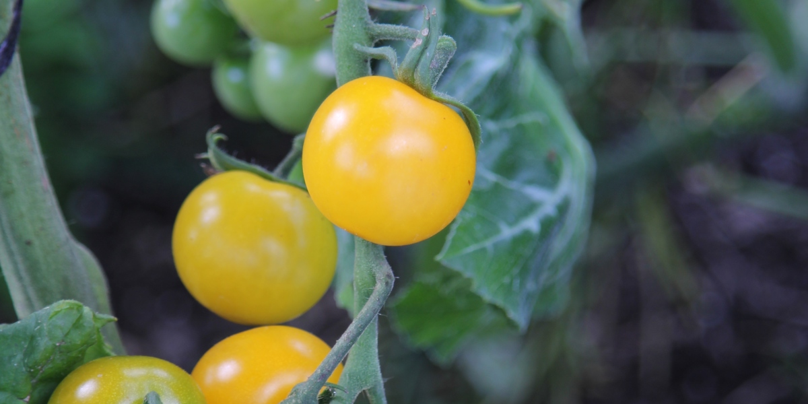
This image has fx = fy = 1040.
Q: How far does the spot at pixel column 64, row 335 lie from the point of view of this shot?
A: Somewhere near 7.0 inches.
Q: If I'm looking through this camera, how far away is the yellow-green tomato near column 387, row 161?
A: Its depth is about 6.4 inches.
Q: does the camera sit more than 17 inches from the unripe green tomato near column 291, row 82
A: No.
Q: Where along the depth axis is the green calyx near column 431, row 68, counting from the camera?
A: Its depth is about 6.6 inches.
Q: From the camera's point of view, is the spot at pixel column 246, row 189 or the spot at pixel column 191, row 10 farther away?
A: the spot at pixel column 191, row 10
